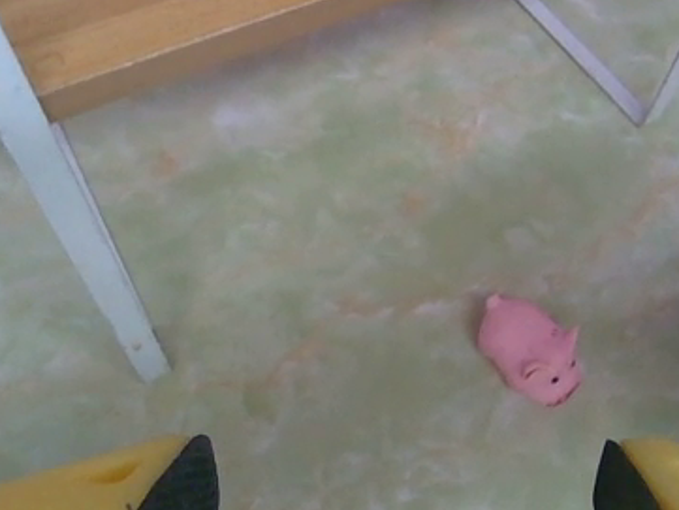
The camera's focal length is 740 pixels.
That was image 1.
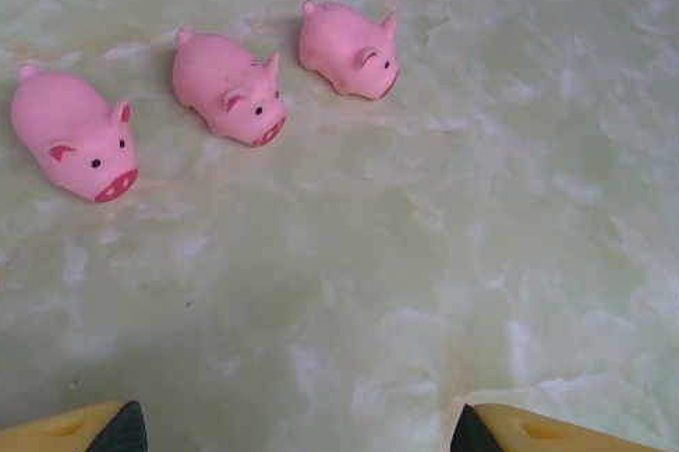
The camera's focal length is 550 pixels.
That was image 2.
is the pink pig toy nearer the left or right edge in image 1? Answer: Right
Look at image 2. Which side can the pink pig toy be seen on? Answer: Left
